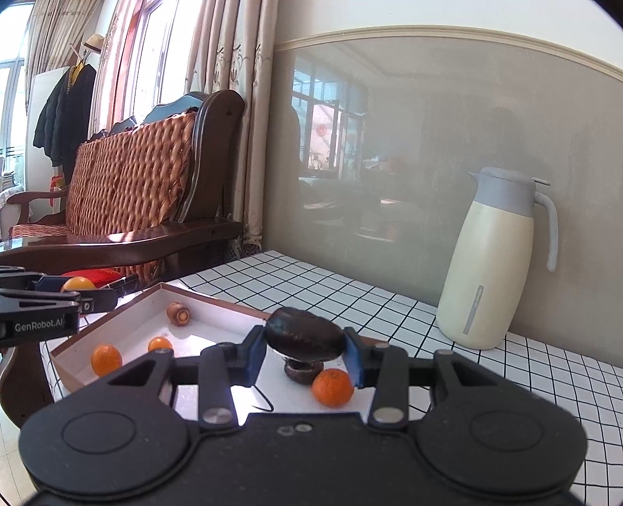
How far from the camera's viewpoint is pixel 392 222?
564 millimetres

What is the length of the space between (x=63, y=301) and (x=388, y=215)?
552 mm

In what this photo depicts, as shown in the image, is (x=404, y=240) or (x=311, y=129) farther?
(x=311, y=129)

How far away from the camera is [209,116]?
1.921 feet

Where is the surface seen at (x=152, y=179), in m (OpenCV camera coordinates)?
(-0.416, -0.231, 0.690)

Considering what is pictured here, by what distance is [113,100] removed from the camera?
1375mm

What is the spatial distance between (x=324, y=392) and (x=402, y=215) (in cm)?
40.0

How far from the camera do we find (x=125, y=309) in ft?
1.080

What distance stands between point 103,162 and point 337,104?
42.36 inches

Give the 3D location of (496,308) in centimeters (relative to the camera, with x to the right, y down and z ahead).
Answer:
(27.9, 6.5, 35.3)

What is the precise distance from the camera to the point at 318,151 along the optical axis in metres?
0.628

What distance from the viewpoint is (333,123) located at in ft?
1.930

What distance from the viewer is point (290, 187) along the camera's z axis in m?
0.695

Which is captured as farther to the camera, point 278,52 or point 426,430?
point 278,52

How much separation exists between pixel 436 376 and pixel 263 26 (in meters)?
0.816

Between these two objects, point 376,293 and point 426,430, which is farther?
point 376,293

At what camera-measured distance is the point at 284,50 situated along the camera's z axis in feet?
1.986
